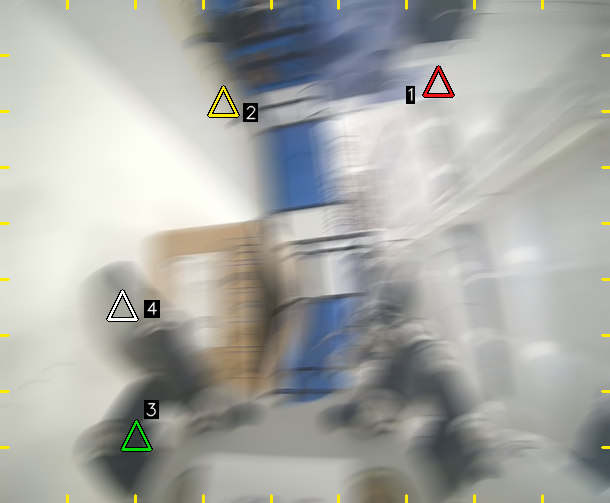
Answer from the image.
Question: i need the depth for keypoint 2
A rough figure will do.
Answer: 2.33 meters

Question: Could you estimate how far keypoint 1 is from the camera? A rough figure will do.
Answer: 3.09 meters

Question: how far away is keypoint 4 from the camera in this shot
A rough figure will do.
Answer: 0.08 meters

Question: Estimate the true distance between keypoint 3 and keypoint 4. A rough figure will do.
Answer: 0.04 meters

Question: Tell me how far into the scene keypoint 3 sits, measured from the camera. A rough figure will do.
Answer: 0.07 meters

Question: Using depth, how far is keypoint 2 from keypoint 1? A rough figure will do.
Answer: 3.06 meters

